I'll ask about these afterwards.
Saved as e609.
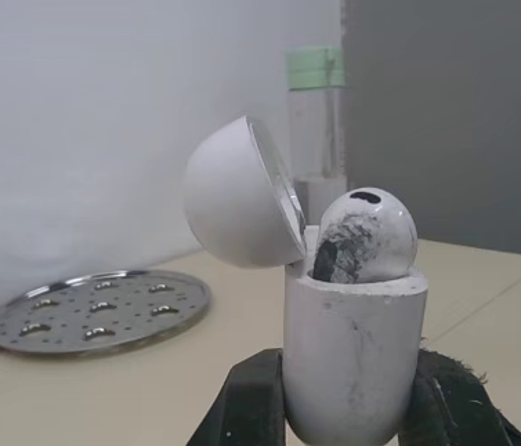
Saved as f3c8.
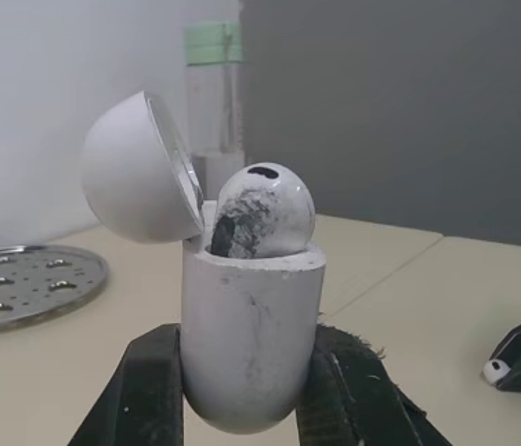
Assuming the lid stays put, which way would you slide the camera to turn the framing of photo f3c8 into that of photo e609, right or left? left
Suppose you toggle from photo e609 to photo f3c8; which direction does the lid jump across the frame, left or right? left
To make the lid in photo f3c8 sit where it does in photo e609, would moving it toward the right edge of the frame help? yes
